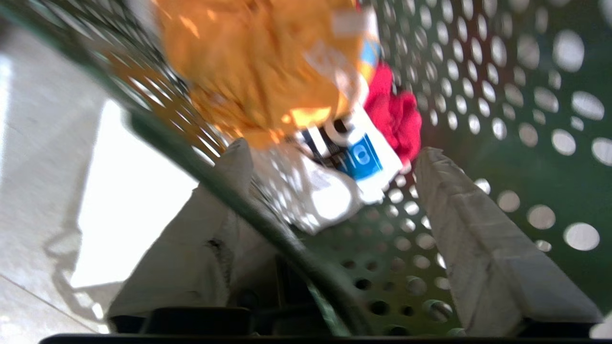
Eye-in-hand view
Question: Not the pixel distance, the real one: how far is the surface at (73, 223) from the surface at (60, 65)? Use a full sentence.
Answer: The real-world distance between the surface at (73, 223) and the surface at (60, 65) is approximately 21.8 centimetres.

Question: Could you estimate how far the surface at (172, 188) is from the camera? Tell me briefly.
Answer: The depth of the surface at (172, 188) is 45.9 centimetres.

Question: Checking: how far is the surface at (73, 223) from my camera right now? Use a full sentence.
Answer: In camera coordinates, the surface at (73, 223) has a depth of 44.7 centimetres.

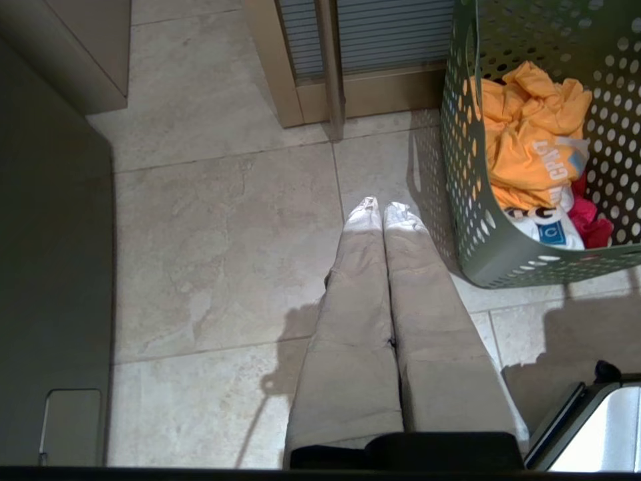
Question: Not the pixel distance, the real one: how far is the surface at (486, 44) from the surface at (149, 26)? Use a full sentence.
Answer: The real-world distance between the surface at (486, 44) and the surface at (149, 26) is approximately 71.9 centimetres.

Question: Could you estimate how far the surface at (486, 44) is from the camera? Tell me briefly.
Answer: The depth of the surface at (486, 44) is 62.6 centimetres.

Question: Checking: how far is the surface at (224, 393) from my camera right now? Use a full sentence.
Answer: In camera coordinates, the surface at (224, 393) has a depth of 65.9 centimetres.

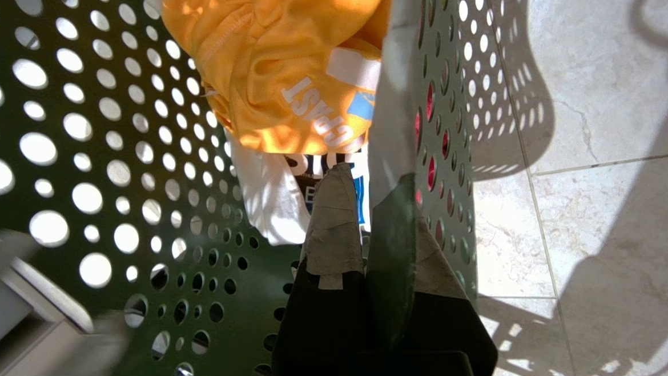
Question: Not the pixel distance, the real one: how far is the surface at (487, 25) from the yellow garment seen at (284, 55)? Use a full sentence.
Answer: The real-world distance between the surface at (487, 25) and the yellow garment seen at (284, 55) is approximately 17.6 centimetres.

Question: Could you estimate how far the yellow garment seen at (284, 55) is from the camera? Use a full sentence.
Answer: The depth of the yellow garment seen at (284, 55) is 25.5 centimetres.

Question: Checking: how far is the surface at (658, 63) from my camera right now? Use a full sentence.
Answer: In camera coordinates, the surface at (658, 63) has a depth of 28.1 centimetres.

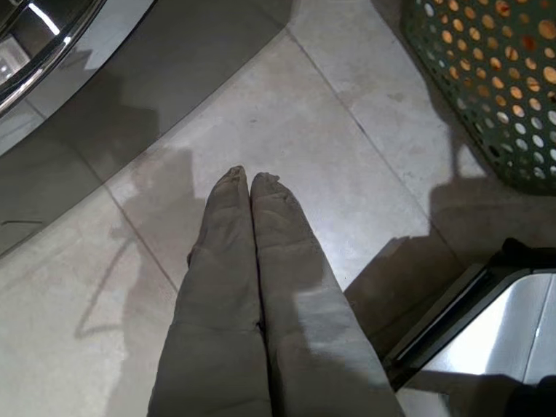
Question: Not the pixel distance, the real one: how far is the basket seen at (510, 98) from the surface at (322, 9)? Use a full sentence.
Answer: The real-world distance between the basket seen at (510, 98) and the surface at (322, 9) is approximately 28.7 centimetres.

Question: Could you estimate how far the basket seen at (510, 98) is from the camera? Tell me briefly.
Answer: The depth of the basket seen at (510, 98) is 54.3 centimetres.

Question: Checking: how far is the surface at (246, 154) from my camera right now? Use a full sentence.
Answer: In camera coordinates, the surface at (246, 154) has a depth of 66.7 centimetres.

